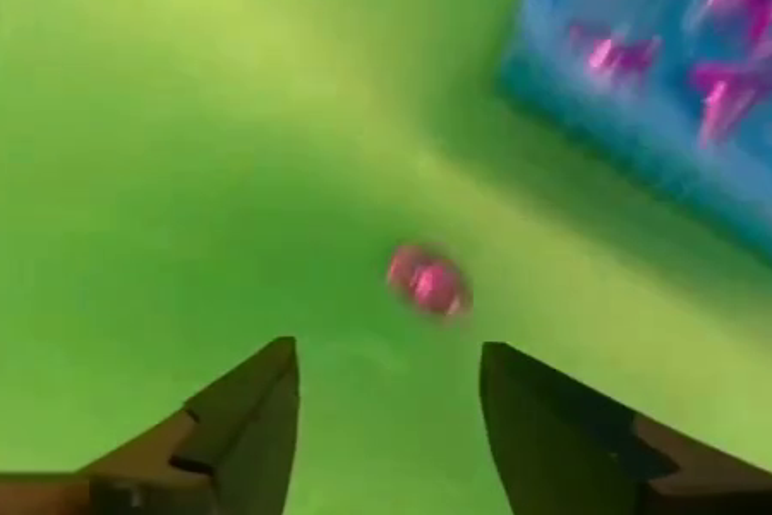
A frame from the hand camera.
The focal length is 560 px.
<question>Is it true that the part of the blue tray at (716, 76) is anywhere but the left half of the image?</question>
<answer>yes</answer>
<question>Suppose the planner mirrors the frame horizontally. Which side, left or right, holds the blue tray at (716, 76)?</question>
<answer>left</answer>
